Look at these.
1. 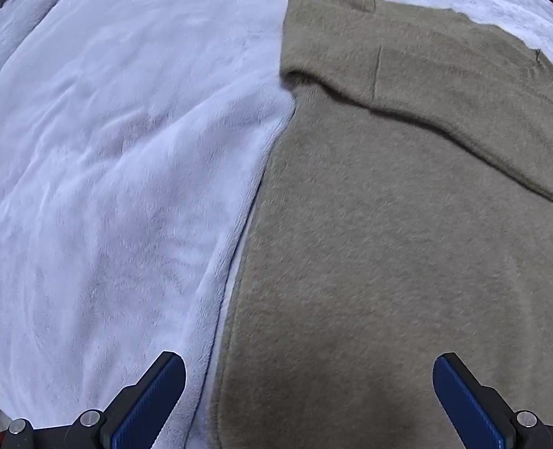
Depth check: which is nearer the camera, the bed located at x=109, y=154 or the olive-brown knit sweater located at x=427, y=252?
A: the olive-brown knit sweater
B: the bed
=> A
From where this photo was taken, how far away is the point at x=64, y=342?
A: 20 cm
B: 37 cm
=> A
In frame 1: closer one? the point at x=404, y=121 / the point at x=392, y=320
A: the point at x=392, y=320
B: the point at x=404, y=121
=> A
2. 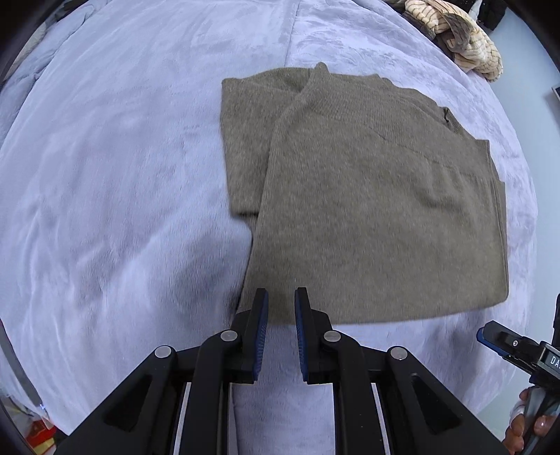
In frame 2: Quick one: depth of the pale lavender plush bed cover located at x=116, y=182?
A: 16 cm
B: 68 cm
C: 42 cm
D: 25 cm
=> A
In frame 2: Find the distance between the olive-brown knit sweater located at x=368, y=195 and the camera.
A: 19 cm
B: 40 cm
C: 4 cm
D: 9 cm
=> A
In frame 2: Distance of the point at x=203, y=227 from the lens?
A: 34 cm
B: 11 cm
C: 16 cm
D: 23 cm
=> C
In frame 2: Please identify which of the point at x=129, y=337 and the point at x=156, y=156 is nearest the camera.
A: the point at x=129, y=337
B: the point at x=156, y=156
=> A
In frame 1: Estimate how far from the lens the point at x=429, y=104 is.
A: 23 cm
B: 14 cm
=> A
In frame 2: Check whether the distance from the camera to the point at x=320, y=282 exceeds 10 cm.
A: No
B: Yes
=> B
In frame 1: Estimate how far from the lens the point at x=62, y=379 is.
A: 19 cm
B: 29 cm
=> A
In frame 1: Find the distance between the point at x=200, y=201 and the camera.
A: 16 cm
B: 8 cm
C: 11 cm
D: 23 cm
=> D
